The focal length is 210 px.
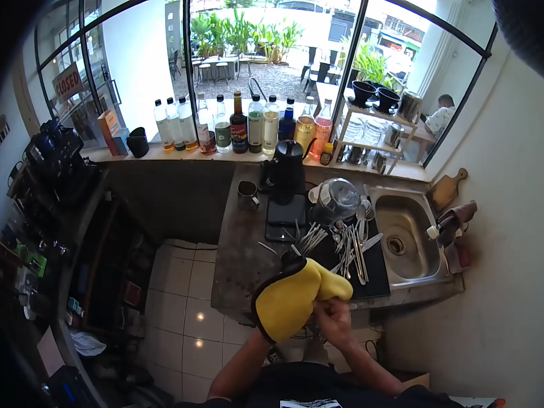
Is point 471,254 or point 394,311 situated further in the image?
point 394,311

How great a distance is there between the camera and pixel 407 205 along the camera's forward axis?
911 millimetres

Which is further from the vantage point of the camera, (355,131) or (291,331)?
(355,131)

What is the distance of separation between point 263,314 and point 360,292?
43.4cm

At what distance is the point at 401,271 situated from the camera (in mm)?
760

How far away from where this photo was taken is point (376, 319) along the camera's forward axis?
1186 millimetres

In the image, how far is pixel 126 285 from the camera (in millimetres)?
1094

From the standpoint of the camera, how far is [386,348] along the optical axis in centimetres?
105.4

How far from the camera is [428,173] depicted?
2.947 ft

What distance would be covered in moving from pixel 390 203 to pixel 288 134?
0.60 meters

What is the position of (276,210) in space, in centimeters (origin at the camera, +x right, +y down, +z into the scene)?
(1.9, 2.5, 84.2)

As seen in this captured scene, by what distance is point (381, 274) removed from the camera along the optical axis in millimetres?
632

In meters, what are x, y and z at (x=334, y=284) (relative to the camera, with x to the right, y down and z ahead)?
(0.104, 0.139, 0.328)

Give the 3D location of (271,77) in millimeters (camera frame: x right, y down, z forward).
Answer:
(-86, -2560, 3693)

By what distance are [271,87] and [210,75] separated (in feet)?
4.27

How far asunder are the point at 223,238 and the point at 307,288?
446 millimetres

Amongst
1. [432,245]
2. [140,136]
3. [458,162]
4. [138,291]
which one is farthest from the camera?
[138,291]

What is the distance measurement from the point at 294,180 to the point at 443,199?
723 millimetres

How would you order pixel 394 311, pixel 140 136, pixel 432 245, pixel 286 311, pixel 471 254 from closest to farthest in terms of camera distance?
pixel 286 311 → pixel 471 254 → pixel 432 245 → pixel 140 136 → pixel 394 311

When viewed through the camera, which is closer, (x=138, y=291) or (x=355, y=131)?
(x=355, y=131)

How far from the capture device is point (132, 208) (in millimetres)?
1157

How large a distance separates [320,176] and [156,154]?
2.640 feet

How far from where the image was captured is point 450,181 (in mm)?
699
